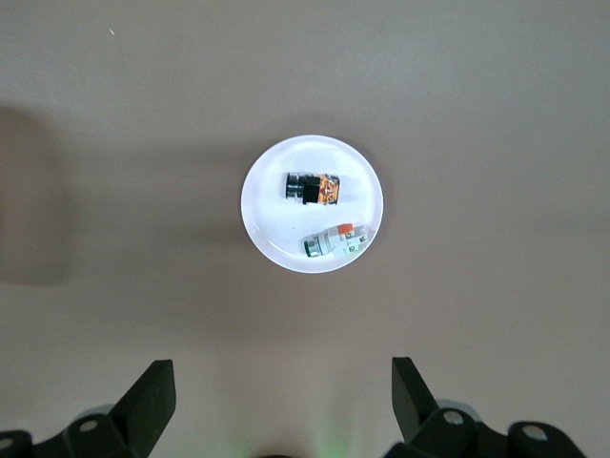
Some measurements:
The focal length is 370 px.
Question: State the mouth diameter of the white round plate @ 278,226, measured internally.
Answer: 0.174 metres

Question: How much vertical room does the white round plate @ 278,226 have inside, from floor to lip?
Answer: 0.014 metres

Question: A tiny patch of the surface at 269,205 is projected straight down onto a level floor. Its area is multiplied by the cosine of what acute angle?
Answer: 3 deg

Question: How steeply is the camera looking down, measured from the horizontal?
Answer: 72 deg

